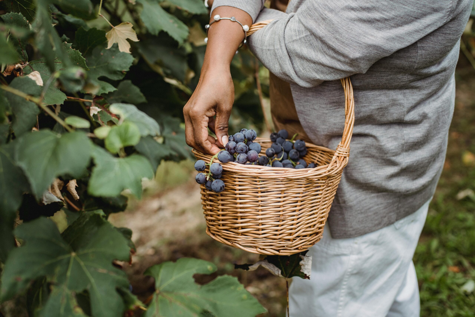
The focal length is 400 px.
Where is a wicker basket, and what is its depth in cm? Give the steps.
Position in the image: (277, 197)
Edge pixels: (214, 239), (348, 149)
Size in the image = √((348 - 214)² + (239 - 149)²) = 161 px
Physical size ≈ 28.7 cm
Depth = focal length · physical size / size in the image = 400 · 28.7 / 161 = 71.3 cm
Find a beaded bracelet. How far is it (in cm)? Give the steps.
Position in the image: (230, 19)
Edge pixels: (206, 24), (246, 33)
Size in the image = √((246 - 206)² + (33 - 24)²) = 41 px
Physical size ≈ 8.0 cm
Depth = focal length · physical size / size in the image = 400 · 8.0 / 41 = 78.0 cm
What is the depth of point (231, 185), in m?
0.700
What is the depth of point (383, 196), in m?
0.891
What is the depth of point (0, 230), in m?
0.530
